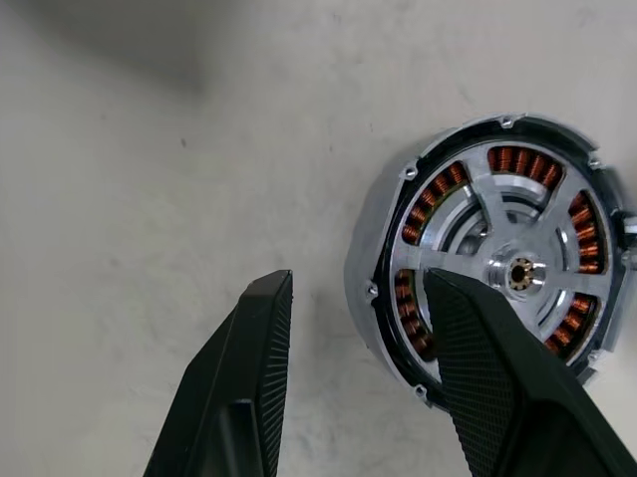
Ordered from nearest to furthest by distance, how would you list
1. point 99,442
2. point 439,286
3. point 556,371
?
1. point 556,371
2. point 439,286
3. point 99,442

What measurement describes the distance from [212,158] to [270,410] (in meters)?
0.081

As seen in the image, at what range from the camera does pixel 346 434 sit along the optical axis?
13.9cm

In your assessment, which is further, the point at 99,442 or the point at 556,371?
the point at 99,442

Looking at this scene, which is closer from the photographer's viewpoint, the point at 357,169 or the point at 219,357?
the point at 219,357

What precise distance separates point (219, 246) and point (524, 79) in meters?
0.123

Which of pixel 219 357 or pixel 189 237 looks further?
pixel 189 237

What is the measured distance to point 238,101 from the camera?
121 mm

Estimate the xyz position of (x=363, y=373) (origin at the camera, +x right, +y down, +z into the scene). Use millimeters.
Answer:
(16, 47, 138)

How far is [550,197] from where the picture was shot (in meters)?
0.121

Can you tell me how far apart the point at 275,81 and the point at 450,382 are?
98 millimetres

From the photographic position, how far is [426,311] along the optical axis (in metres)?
0.118

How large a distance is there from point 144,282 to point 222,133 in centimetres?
5.1

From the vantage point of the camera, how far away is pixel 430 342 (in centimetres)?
11.7

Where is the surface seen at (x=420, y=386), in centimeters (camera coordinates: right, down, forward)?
(3.0, 4.3, 11.4)

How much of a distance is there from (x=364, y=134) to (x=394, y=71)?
24mm

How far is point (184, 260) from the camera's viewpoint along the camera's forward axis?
0.401 feet

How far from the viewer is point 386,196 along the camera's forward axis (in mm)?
119

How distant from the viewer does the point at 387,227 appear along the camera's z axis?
0.112 m

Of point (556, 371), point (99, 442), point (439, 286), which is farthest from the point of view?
point (99, 442)

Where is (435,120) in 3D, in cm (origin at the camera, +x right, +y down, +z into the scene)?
(4.0, -4.0, 13.6)

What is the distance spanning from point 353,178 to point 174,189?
5.7cm

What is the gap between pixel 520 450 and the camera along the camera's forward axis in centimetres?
6.0
